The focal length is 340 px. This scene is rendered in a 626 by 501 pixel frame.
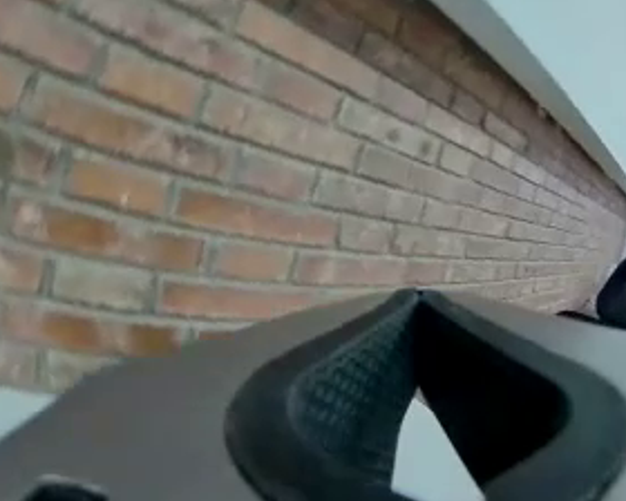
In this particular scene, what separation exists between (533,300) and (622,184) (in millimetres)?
942

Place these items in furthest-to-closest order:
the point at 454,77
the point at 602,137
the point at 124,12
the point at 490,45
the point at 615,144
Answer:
the point at 615,144, the point at 602,137, the point at 454,77, the point at 490,45, the point at 124,12

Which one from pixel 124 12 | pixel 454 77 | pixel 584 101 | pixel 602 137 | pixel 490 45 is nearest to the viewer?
pixel 124 12

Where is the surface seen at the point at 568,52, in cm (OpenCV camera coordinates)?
(57.2, -41.7, 52.2)

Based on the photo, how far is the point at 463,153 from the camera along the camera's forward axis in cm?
64.3

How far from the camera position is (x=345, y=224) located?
55.2 cm

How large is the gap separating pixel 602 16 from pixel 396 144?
2.793 ft

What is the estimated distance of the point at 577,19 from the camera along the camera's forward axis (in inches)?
20.00

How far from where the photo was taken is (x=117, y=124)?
1.167 feet

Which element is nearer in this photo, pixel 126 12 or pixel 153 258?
pixel 126 12

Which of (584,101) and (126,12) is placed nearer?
(126,12)

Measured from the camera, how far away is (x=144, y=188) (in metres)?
0.396

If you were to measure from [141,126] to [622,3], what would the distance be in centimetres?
154.7

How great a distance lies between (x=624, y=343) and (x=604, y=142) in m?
1.162

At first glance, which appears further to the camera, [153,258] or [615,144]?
[615,144]

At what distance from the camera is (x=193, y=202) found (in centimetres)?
42.9

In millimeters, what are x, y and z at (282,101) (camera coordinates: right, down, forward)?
(-48, -193, 430)

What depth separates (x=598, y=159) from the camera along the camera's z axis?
38.91 inches

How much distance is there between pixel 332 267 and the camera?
565 mm

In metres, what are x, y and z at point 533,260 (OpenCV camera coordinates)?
(0.699, 0.076, 0.982)

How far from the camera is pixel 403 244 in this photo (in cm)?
63.3

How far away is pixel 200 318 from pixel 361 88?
0.402 m

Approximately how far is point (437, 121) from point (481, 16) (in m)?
0.218
